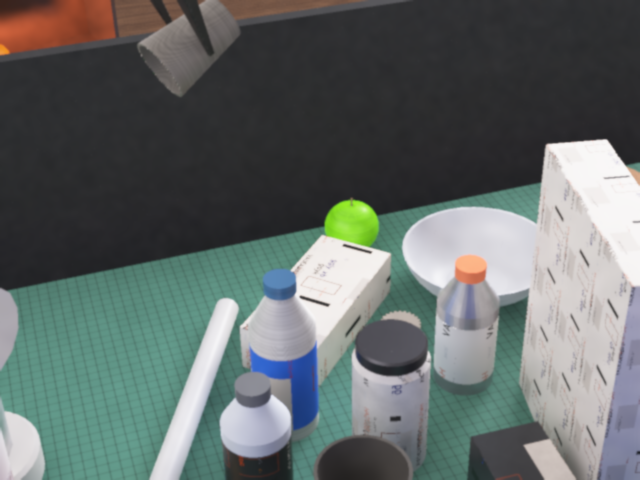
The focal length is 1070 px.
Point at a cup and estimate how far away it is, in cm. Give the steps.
Position in the image: (188, 47)
Edge pixels: (171, 22), (212, 63)
Size in pixels = √((212 - 171)² + (63 - 22)²) = 58 px
Actual size ≈ 6.1 cm
Depth = focal length · actual size / size in pixels = 1070 · 6.1 / 58 = 112.5 cm
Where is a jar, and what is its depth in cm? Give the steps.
Position in the image: (392, 385)
Edge pixels: (352, 392), (428, 396)
Size in pixels = √((428 - 352)² + (396 - 392)²) = 76 px
Actual size ≈ 6.6 cm
Depth = focal length · actual size / size in pixels = 1070 · 6.6 / 76 = 92.9 cm
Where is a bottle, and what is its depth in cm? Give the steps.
Position in the image: (466, 329)
Edge pixels: (436, 323), (497, 327)
Size in pixels = √((497 - 436)² + (327 - 323)²) = 61 px
Actual size ≈ 5.9 cm
Depth = focal length · actual size / size in pixels = 1070 · 5.9 / 61 = 103.5 cm
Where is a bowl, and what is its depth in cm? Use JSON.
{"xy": [473, 237], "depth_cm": 126.3}
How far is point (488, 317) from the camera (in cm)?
101.8
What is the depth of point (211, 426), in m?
1.040
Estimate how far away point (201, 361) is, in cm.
108.1
